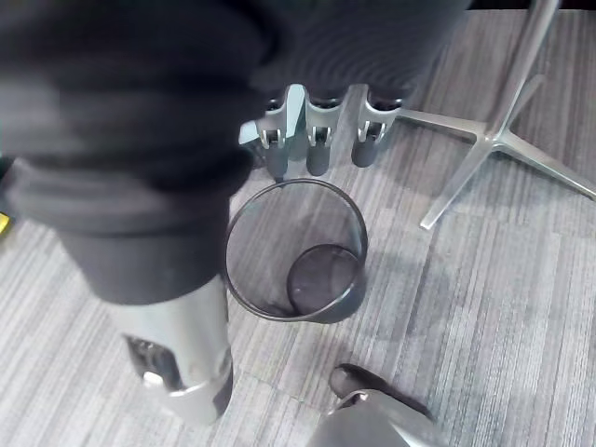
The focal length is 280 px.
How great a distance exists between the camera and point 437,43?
66 mm

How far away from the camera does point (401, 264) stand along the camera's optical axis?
2.062ft

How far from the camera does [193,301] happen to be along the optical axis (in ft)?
0.209

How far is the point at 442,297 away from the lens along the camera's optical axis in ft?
1.901

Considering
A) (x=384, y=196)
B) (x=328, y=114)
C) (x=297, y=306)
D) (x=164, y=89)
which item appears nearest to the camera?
(x=164, y=89)

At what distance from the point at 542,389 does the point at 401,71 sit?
0.653m

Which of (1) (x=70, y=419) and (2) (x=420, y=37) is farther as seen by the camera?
(1) (x=70, y=419)

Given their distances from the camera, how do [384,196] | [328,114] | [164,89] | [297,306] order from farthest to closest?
[384,196] → [297,306] → [328,114] → [164,89]

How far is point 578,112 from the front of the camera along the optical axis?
0.634 meters

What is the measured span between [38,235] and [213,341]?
4.991 feet

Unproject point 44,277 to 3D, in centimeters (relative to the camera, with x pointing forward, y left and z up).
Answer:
(106.4, 93.3, -16.7)

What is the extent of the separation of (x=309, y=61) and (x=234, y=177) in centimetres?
3.1

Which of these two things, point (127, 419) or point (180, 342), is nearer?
point (180, 342)

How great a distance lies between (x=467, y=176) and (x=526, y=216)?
0.469ft

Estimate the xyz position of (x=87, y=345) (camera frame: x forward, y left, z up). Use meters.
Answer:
(0.811, 0.586, -0.320)

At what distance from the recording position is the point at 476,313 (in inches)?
21.73

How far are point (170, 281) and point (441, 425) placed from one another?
24.44 inches

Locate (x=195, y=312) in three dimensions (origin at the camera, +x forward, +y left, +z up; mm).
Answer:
(64, 22, -18)

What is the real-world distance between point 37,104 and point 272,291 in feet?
1.660

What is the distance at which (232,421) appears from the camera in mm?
592

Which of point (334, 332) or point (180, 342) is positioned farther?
point (334, 332)

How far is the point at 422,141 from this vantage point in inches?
28.99

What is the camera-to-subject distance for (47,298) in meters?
0.991
